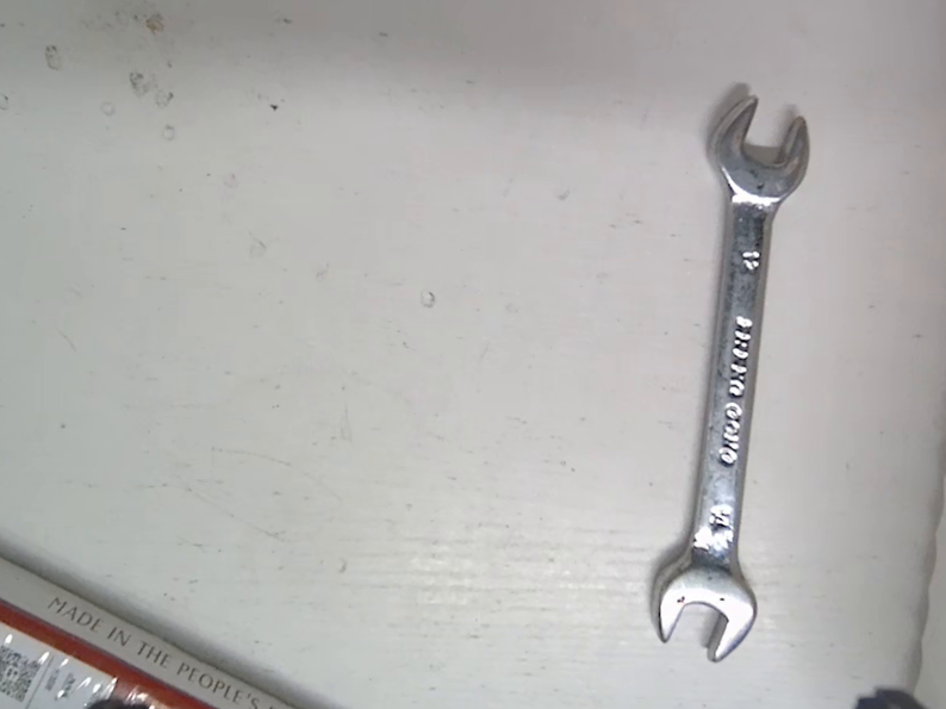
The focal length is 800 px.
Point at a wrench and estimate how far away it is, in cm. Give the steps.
Pixel: (699, 578)
Edges: (705, 605), (756, 153)
Apparent size = √((756 - 705)² + (605 - 153)²) = 455 px
True size ≈ 12.2 cm
Depth = focal length × true size / apparent size = 800 × 12.2 / 455 = 21.5 cm
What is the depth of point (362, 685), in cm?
23.6
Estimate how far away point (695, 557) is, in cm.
23.2
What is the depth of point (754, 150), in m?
0.222
